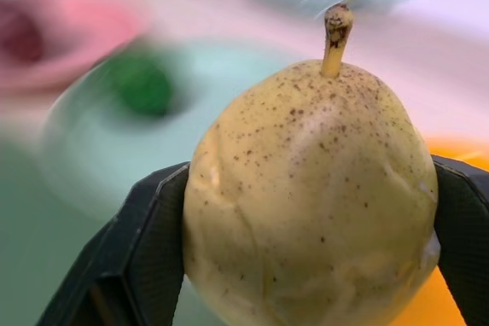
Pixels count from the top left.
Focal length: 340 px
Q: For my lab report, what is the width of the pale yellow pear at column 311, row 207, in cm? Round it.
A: 6 cm
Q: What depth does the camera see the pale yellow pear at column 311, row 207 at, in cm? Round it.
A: 7 cm
